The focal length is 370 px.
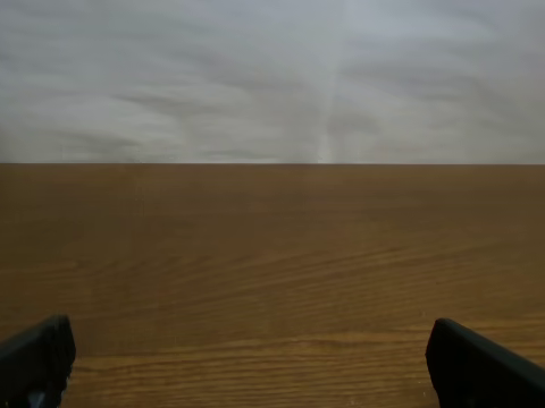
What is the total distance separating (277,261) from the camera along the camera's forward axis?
1.379ft

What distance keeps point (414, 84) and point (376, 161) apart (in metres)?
0.151

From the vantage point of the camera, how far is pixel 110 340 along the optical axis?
0.981ft

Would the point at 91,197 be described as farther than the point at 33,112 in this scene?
No

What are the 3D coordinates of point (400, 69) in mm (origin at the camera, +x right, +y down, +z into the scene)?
(216, -228, 640)

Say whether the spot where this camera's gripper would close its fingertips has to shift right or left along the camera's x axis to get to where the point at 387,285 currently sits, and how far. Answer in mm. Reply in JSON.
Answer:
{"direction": "right", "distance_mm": 130}

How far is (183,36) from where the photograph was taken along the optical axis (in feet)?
1.766

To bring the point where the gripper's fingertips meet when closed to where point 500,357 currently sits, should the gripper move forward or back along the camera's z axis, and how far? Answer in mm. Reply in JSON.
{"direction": "back", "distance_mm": 21}

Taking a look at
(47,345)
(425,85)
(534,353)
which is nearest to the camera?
(47,345)

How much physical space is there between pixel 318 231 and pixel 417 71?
1.191ft

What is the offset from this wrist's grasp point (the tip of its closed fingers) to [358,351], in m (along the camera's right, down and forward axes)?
(0.080, 0.092, 0.225)

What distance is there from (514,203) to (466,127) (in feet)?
0.584

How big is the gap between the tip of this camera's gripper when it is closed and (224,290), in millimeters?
280

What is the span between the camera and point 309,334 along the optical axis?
1.088 feet

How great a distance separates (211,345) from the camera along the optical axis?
0.308 metres

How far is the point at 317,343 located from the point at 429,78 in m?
0.534

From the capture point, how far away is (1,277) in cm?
34.6

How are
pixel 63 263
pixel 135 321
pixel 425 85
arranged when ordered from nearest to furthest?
1. pixel 135 321
2. pixel 63 263
3. pixel 425 85

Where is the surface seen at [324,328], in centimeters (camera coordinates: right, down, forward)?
(4.7, 11.4, 34.1)

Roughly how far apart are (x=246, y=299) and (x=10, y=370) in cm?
29.6

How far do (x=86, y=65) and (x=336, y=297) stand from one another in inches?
18.82

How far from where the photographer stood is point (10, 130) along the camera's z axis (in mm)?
544

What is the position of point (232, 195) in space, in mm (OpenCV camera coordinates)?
(-61, -13, 551)

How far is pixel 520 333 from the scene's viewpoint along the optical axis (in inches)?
14.33

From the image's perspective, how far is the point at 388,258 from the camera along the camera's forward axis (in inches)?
17.72

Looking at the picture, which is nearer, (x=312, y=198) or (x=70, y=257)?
(x=70, y=257)

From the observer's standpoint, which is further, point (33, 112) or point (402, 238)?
point (33, 112)
